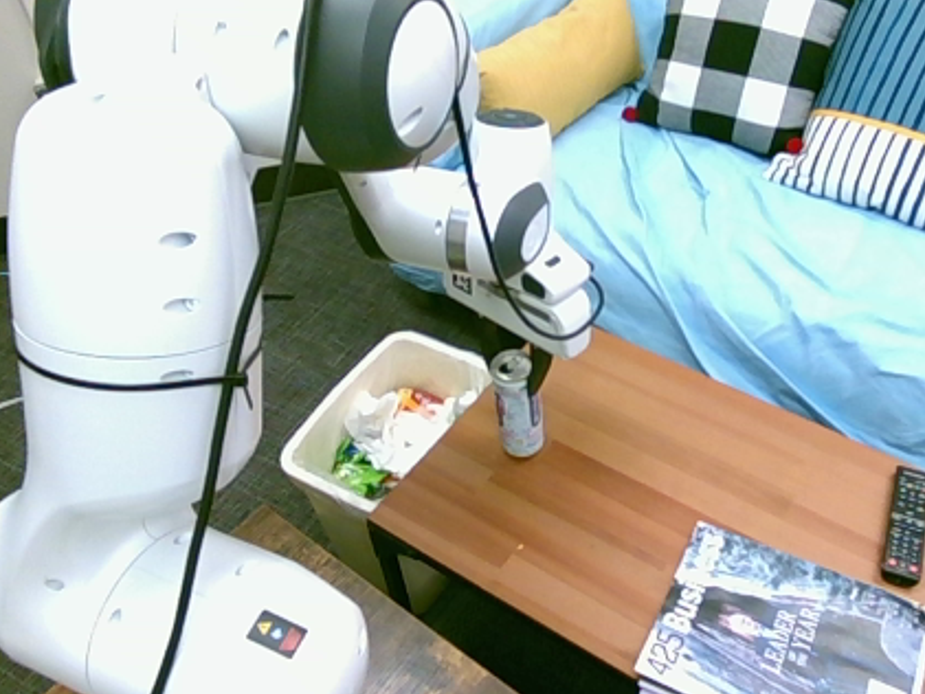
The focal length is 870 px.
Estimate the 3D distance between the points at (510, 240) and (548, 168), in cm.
11.6
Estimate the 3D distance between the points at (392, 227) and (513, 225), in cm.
11.5
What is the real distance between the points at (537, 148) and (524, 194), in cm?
6.2
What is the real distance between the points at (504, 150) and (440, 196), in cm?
7.6
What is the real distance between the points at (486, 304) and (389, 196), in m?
0.23
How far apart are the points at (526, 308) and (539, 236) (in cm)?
14.0
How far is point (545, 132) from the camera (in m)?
0.85
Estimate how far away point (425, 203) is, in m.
0.80
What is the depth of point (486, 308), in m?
1.01
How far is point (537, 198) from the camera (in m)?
0.81
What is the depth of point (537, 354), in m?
1.00
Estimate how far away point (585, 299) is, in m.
0.93
